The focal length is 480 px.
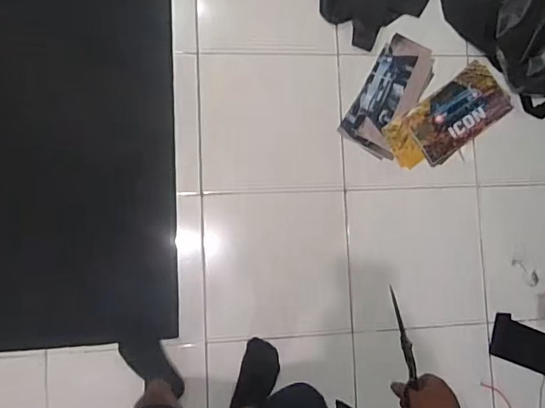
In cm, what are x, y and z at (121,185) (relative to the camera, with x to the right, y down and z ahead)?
(-41.8, -5.1, 138.8)

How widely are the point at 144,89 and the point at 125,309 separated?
60.4cm

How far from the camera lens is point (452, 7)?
143.2 cm

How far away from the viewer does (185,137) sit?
136.8 centimetres

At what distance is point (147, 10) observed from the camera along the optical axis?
1.39 meters

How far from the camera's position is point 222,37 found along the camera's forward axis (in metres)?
1.39

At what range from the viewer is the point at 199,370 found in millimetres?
1280

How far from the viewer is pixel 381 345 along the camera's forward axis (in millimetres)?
1310

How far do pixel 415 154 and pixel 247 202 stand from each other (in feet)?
1.67

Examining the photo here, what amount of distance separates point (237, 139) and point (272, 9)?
39.2cm

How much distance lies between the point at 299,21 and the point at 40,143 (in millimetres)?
1028

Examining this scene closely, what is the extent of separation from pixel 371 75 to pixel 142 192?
734 millimetres

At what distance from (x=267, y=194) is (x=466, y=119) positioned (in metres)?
0.63

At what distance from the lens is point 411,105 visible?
4.557 ft

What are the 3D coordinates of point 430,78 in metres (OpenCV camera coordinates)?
(0.472, -0.369, 1.405)

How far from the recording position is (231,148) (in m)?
1.38

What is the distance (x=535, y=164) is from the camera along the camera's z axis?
1425 mm

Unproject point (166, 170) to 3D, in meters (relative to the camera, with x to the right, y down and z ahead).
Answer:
(-0.289, -0.092, 1.366)
